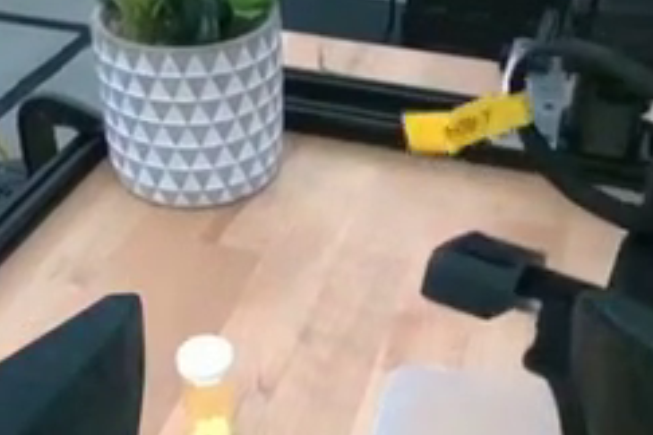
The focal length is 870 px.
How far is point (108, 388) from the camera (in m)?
0.091
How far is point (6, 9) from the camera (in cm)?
302.9
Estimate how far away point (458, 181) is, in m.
0.646
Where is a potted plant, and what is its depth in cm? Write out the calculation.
Position in the image: (184, 17)
Edge pixels: (98, 64), (280, 64)
Size in the image = 280 - 98 = 182 px
Physical size: about 12.2 cm
Depth = focal length * physical size / size in the image = 870 * 12.2 / 182 = 58.3 cm
